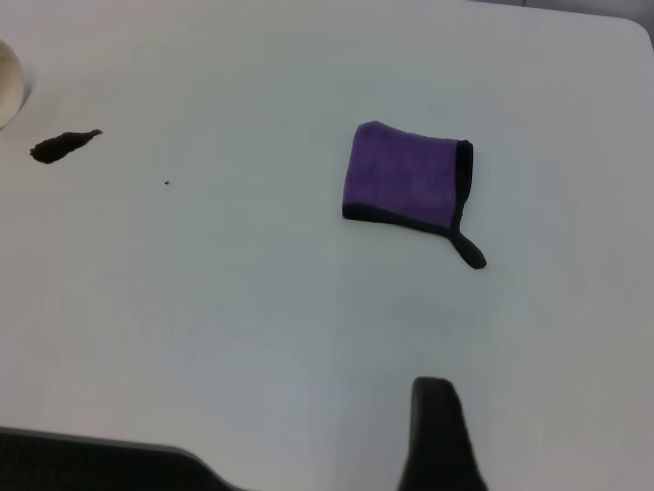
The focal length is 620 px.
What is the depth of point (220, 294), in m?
0.53
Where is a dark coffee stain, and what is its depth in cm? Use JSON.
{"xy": [53, 148], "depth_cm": 60.9}
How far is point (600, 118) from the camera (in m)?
0.66
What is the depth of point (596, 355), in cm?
51.1
